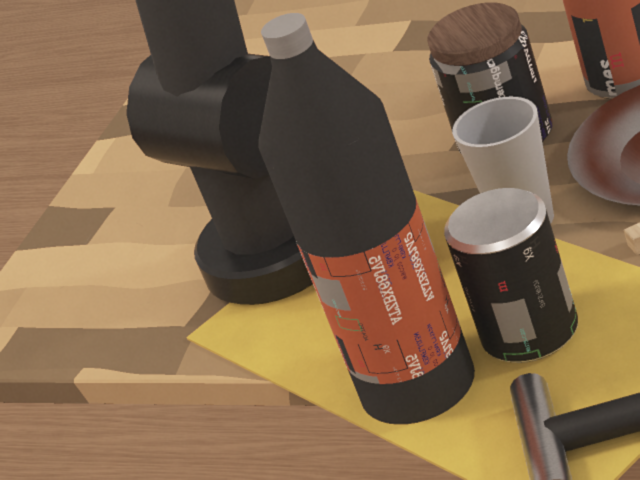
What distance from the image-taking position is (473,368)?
1256 mm

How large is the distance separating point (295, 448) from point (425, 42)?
72.5 cm

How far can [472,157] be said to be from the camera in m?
1.329

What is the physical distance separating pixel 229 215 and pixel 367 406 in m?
0.229

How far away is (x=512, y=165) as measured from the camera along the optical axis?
4.343 ft

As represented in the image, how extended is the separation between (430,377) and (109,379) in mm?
312

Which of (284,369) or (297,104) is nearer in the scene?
(297,104)

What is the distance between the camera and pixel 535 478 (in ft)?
3.663

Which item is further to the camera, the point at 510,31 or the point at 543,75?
the point at 543,75

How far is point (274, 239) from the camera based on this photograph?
140.6 cm

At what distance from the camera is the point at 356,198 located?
1125mm

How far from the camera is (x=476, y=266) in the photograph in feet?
3.938

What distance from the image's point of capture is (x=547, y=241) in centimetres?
120.5

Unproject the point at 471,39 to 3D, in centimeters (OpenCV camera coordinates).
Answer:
(12.6, -16.6, 142.2)

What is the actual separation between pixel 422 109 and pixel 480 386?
413 millimetres

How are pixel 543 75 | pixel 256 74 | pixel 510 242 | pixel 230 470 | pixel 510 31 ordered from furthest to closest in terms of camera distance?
pixel 230 470
pixel 543 75
pixel 510 31
pixel 256 74
pixel 510 242

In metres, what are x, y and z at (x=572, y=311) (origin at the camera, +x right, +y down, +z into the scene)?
(0.183, 0.052, 1.247)
